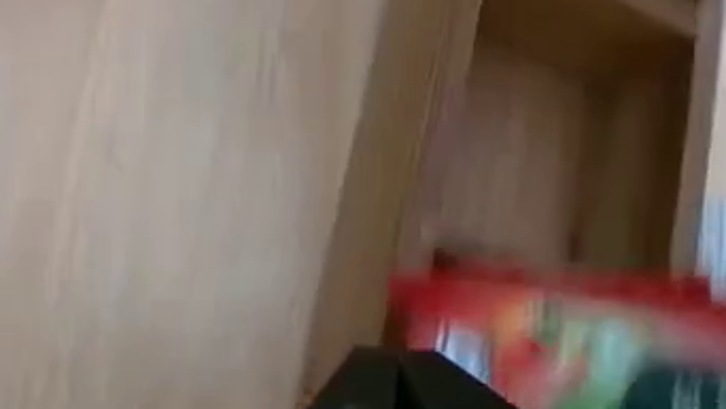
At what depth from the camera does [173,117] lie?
6.89 inches

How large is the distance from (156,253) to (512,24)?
11.8cm

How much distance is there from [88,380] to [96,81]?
0.073 m

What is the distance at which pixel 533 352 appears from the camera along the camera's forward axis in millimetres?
131

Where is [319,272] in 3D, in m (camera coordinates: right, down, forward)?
(-0.012, 0.018, 0.182)

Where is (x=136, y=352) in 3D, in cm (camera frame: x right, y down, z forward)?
(-5.5, 3.6, 16.1)

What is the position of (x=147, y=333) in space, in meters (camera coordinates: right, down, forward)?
(-0.053, 0.032, 0.163)

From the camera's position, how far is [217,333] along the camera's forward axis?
0.556 feet

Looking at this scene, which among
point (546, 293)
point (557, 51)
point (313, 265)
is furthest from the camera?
point (557, 51)

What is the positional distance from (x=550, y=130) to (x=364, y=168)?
0.200 feet

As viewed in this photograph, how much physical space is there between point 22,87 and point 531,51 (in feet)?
0.464

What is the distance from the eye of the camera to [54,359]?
0.506ft

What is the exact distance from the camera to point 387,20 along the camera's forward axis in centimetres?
20.3

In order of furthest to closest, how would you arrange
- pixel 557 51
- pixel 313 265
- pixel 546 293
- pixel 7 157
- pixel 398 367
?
pixel 557 51 > pixel 313 265 > pixel 7 157 > pixel 546 293 > pixel 398 367

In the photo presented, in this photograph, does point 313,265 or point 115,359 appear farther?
point 313,265

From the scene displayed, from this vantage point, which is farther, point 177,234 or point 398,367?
point 177,234

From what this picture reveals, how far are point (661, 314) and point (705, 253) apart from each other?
111 millimetres

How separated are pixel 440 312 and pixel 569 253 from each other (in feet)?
0.287

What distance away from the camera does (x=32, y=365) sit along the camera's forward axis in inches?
5.99

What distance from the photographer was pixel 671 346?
13.5 centimetres

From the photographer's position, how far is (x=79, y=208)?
0.532ft

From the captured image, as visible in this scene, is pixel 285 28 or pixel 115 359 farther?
pixel 285 28

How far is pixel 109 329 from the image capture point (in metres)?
0.160
